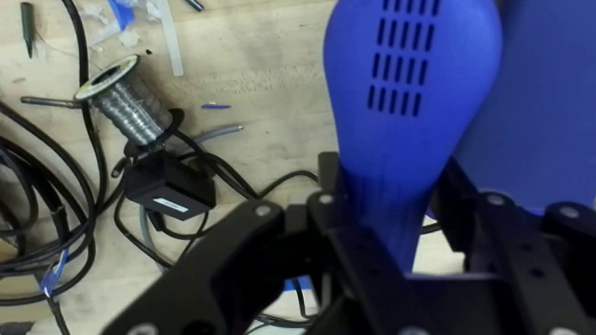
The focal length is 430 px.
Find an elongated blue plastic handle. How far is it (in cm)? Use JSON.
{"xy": [413, 27], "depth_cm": 12.1}
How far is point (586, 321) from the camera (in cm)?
7.4
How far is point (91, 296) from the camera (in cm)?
48.5
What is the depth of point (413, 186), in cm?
14.8
